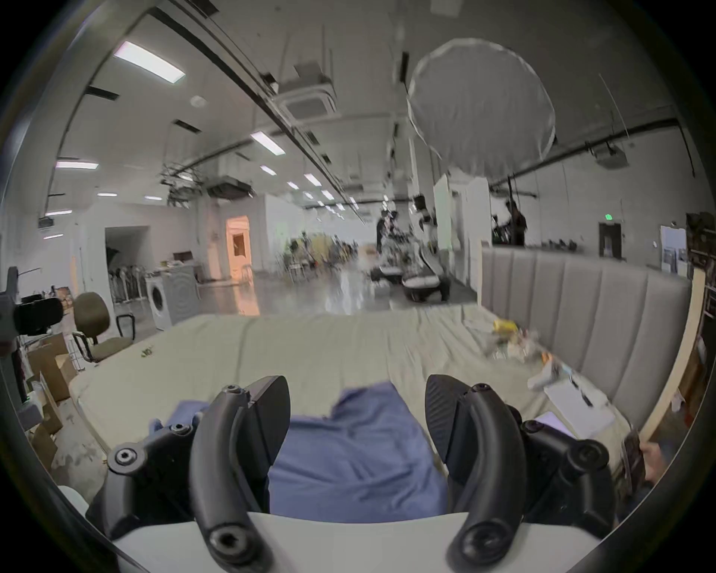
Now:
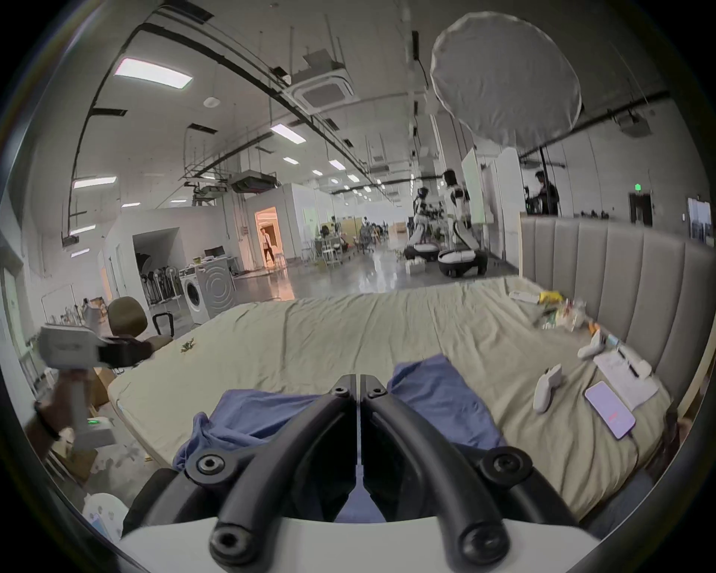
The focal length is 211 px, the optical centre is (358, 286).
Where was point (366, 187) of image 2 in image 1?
[339, 205]
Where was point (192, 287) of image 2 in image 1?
[157, 290]
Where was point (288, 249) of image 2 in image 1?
[257, 261]
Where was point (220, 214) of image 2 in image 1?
[192, 217]
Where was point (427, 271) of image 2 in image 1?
[392, 294]
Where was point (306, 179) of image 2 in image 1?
[281, 191]
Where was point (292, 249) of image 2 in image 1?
[260, 261]
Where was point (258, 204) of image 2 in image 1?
[231, 212]
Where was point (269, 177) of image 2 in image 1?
[245, 185]
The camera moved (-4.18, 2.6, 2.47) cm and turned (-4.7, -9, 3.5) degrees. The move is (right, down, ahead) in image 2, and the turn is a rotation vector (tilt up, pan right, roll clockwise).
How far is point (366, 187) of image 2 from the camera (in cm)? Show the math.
In image 1: (339, 205)
Lens distortion: too large to triangulate
Depth ≈ 744.3 cm
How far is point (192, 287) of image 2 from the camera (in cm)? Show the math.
In image 1: (157, 290)
Lens distortion: too large to triangulate
Depth ≈ 232.8 cm
